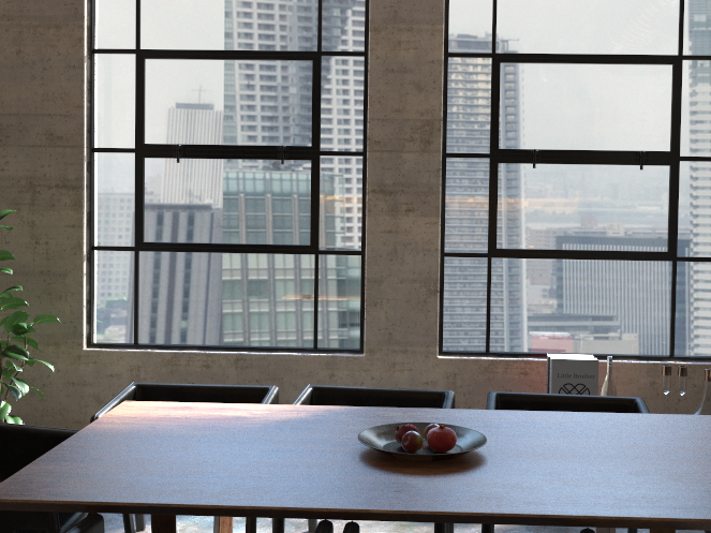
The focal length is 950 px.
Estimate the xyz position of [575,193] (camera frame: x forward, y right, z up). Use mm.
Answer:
(5886, 1375, 456)

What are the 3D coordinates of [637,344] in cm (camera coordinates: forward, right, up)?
(592, 177, -49)

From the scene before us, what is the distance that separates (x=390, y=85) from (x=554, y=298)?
168 centimetres

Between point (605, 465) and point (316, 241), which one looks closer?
point (605, 465)

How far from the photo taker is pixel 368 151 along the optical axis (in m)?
5.90

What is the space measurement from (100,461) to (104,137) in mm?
3436

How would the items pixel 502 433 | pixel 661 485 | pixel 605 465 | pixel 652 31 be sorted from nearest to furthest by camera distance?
pixel 661 485, pixel 605 465, pixel 502 433, pixel 652 31

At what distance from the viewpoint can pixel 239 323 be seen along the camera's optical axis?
241 inches

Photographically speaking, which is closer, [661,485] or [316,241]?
[661,485]

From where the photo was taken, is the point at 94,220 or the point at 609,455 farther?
the point at 94,220

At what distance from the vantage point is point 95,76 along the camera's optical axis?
239 inches

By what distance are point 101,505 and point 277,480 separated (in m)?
0.51

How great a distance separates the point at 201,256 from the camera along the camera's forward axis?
6097 mm

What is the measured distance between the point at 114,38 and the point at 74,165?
846 mm

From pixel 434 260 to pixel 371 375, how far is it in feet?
2.72

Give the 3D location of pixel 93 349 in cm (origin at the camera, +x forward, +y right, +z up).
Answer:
(614, -166, -52)

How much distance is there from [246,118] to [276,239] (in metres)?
0.79

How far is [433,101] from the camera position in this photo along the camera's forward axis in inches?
230

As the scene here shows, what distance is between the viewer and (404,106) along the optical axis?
586cm

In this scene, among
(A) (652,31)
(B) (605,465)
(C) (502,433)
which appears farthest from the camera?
(A) (652,31)

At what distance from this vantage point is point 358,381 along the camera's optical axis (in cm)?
600

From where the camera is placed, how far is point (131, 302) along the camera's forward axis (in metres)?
6.15

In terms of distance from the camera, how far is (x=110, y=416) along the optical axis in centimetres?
369
